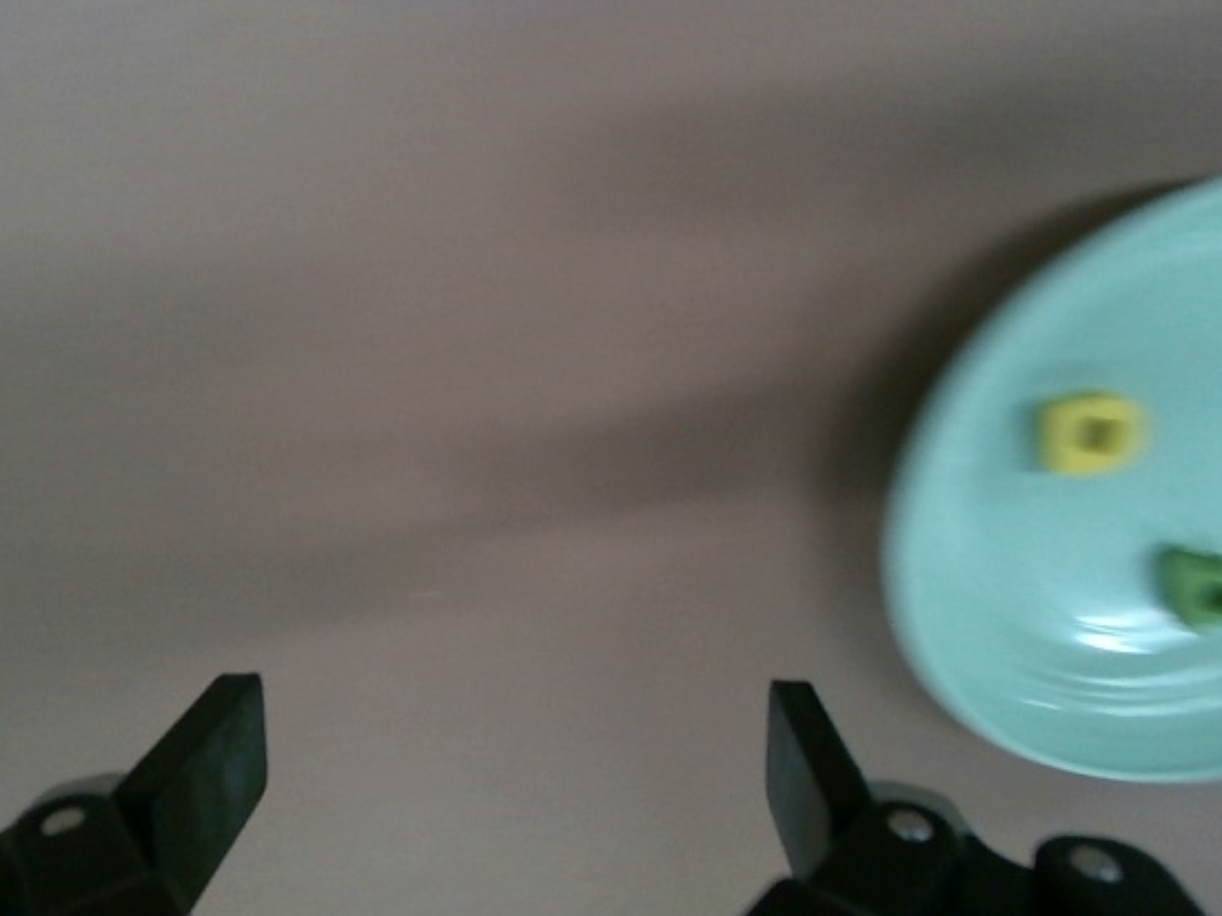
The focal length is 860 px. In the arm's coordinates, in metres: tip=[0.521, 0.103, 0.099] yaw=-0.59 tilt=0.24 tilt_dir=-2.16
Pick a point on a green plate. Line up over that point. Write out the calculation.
Green plate: at (1045, 617)
Where the gripper would land: (540, 465)
Error right in the image: about 0.160 m
Error up in the image: about -0.053 m
Image right, in the arm's axes = (cos(yaw), sin(yaw)) = (cos(-0.59), sin(-0.59)) = (0.831, -0.556)
Image up, in the arm's axes = (-sin(yaw), cos(yaw)) = (0.556, 0.831)
Move = error right * image right + error up * image up = 0.160 * (0.831, -0.556) + (-0.053) * (0.556, 0.831) = (0.103, -0.133) m
Goal = tip + move = (0.521, 0.103) + (0.103, -0.133) = (0.624, -0.030) m
Distance to move = sqrt(0.103^2 + (-0.133)^2) = 0.168 m
Already lined up (within 0.02 m)? 0.168 >= 0.02, so no
